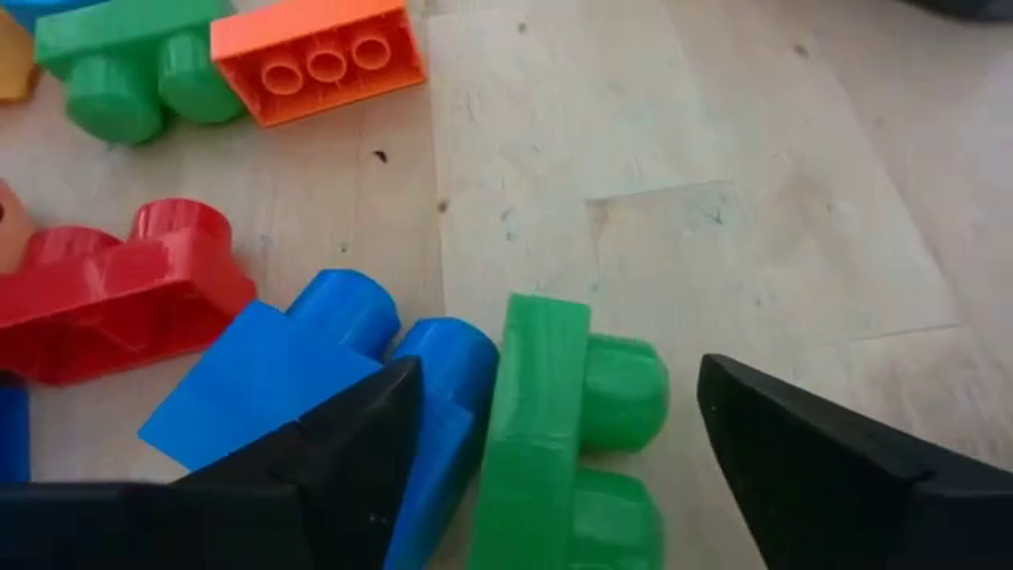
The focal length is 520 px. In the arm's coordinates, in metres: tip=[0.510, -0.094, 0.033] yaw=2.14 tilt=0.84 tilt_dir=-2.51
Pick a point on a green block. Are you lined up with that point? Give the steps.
Green block: pixel (535, 485)
Where the gripper would land if lowered vertically: (558, 373)
Offset right in the picture ~ -0.005 m
Offset up in the picture ~ -0.023 m
Picture right, in the arm's axes = (cos(yaw), sin(yaw)) = (cos(2.14), sin(2.14)) = (-0.539, 0.842)
Picture up, in the arm's axes = (-sin(yaw), cos(yaw)) = (-0.842, -0.539)
Move = offset right * picture right + offset up * picture up = -0.005 * (-0.539, 0.842) + (-0.023) * (-0.842, -0.539) = (0.022, 0.008) m
Target = tip + move = (0.510, -0.094) + (0.022, 0.008) = (0.532, -0.086) m
Length of the move = sqrt(0.022**2 + 0.008**2) = 0.023 m
Lined up (within 0.02 m)? 0.023 >= 0.02, so no
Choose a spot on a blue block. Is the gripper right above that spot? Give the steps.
Blue block: pixel (16, 466)
Where the gripper would land if lowered vertically: (558, 373)
Offset right in the picture ~ -0.137 m
Offset up in the picture ~ -0.016 m
Picture right, in the arm's axes = (cos(yaw), sin(yaw)) = (cos(2.14), sin(2.14)) = (-0.539, 0.842)
Picture up, in the arm's axes = (-sin(yaw), cos(yaw)) = (-0.842, -0.539)
Move = offset right * picture right + offset up * picture up = -0.137 * (-0.539, 0.842) + (-0.016) * (-0.842, -0.539) = (0.087, -0.107) m
Target = tip + move = (0.510, -0.094) + (0.087, -0.107) = (0.597, -0.201) m
Length of the move = sqrt(0.087**2 + (-0.107)**2) = 0.138 m
Lined up (within 0.02 m)? 0.138 >= 0.02, so no
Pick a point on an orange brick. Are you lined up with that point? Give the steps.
Orange brick: pixel (307, 54)
Where the gripper would land if lowered vertically: (558, 373)
Offset right in the picture ~ -0.073 m
Offset up in the picture ~ 0.103 m
Picture right, in the arm's axes = (cos(yaw), sin(yaw)) = (cos(2.14), sin(2.14)) = (-0.539, 0.842)
Picture up, in the arm's axes = (-sin(yaw), cos(yaw)) = (-0.842, -0.539)
Move = offset right * picture right + offset up * picture up = -0.073 * (-0.539, 0.842) + 0.103 * (-0.842, -0.539) = (-0.047, -0.117) m
Target = tip + move = (0.510, -0.094) + (-0.047, -0.117) = (0.463, -0.211) m
Length of the move = sqrt((-0.047)**2 + (-0.117)**2) = 0.126 m
Lined up (within 0.02 m)? 0.126 >= 0.02, so no
